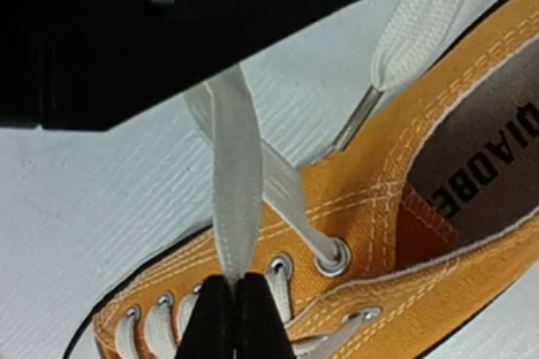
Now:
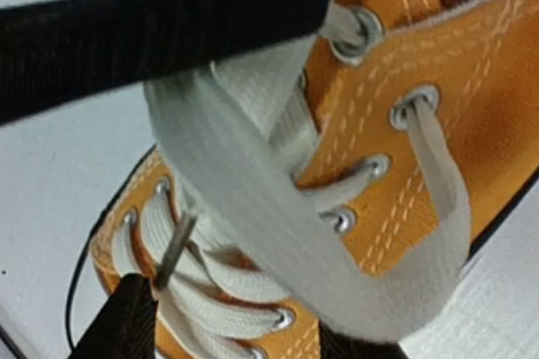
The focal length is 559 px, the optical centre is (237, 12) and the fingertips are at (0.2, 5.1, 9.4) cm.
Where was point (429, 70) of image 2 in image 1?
[376, 301]
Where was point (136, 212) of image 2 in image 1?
[140, 311]
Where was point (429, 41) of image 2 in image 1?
[379, 289]
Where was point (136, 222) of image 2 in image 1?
[139, 319]
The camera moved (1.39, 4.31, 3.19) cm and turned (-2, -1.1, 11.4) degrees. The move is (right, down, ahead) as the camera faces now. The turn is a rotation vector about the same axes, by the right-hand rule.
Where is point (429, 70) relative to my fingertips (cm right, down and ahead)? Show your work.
Match in image 1: (376, 301)
Lens distortion: too large to triangulate
Depth: about 9.0 cm
Right of the camera = (x - centre x) * depth / focal length = (429 - 237) * 9.0 / 559 = 3.1 cm
Down from the camera = (y - centre y) * depth / focal length = (70 - 12) * 9.0 / 559 = 0.9 cm
Offset = (right, down, depth) - fingertips = (3.1, 0.9, 9.0) - (0.2, 5.1, 9.4) = (2.9, -4.2, -0.4) cm
Would closing now pinch that exact spot? no
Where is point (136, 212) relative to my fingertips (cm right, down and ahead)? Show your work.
Match in image 1: (140, 311)
Lens distortion: too large to triangulate
Depth: about 13.0 cm
Right of the camera: about -2.5 cm
Down from the camera: about 4.9 cm
Offset = (right, down, depth) - fingertips = (-2.5, 4.9, 13.0) - (0.2, 5.1, 9.4) = (-2.7, -0.2, 3.6) cm
Would closing now pinch that exact spot? no
